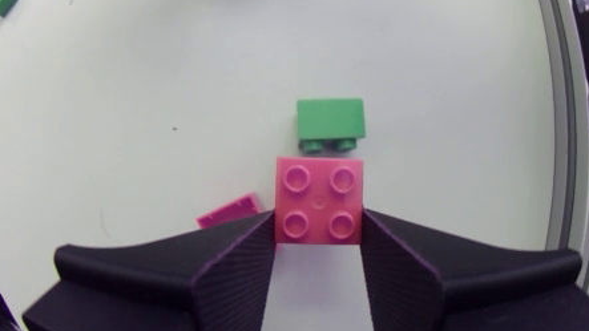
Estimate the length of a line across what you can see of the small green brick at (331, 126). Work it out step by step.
True span ≈ 3.1 cm
Edge pixels: (297, 126), (364, 126)
Apparent span = 364 − 297 = 67 px
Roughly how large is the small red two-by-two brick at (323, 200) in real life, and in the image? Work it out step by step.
True span ≈ 3.1 cm
Edge pixels: (274, 200), (362, 200)
Apparent span = 362 − 274 = 88 px
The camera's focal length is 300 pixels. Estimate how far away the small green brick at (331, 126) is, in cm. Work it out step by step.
Distance from the camera = focal length × true span / apparent span = 300 × 3.1 / 67 = 13.9 cm
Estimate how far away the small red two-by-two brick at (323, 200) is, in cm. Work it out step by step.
Distance from the camera = focal length × true span / apparent span = 300 × 3.1 / 88 = 10.6 cm
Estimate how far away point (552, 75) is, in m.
0.191
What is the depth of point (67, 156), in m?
0.153
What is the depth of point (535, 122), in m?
0.184
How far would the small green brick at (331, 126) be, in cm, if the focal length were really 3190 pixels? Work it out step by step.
Distance from the camera = focal length × true span / apparent span = 3190 × 3.1 / 67 = 147.6 cm
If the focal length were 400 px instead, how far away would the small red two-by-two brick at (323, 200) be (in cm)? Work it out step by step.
Distance from the camera = focal length × true span / apparent span = 400 × 3.1 / 88 = 14.1 cm
